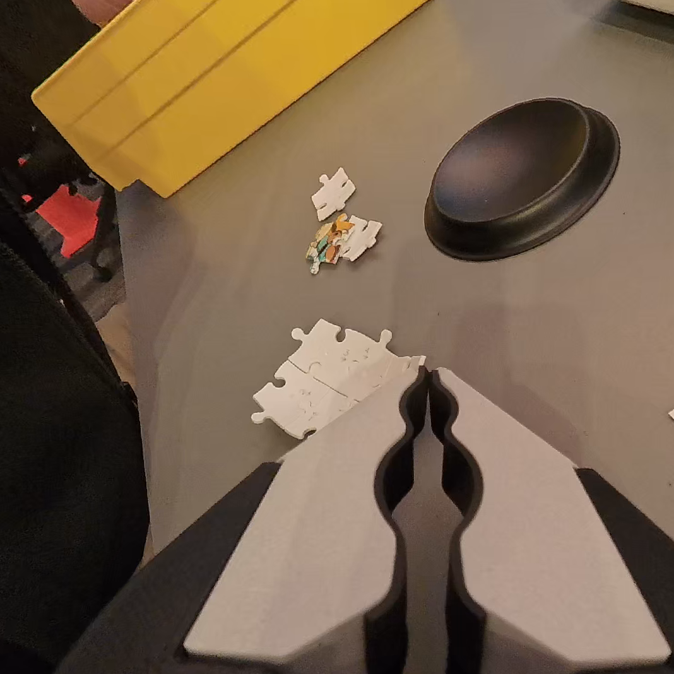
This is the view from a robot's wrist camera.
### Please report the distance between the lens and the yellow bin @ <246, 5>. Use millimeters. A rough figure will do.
About 389 millimeters.

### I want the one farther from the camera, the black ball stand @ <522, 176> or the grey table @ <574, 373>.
The black ball stand.

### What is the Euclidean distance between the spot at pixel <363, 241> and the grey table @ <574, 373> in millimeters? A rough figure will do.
About 144 millimeters.

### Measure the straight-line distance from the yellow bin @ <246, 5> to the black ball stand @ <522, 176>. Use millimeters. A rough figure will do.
About 257 millimeters.

